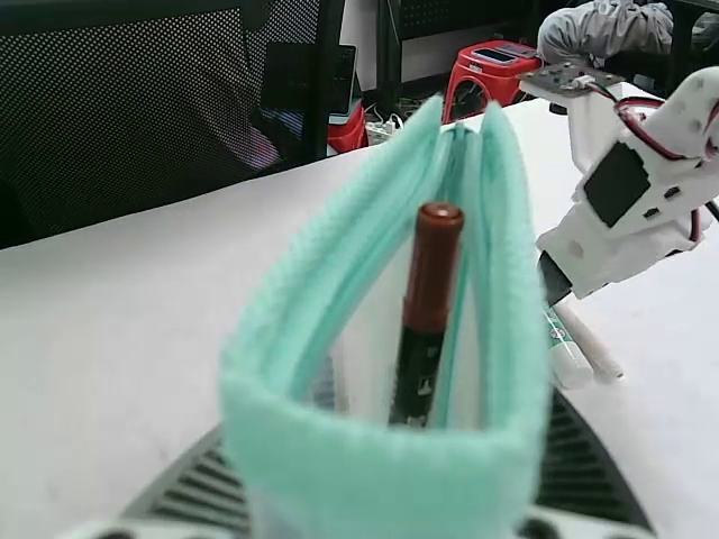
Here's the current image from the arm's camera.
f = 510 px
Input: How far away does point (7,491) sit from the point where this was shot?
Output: ~0.259 m
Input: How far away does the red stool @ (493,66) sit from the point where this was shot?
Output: ~1.983 m
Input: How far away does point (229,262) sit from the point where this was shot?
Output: ~0.383 m
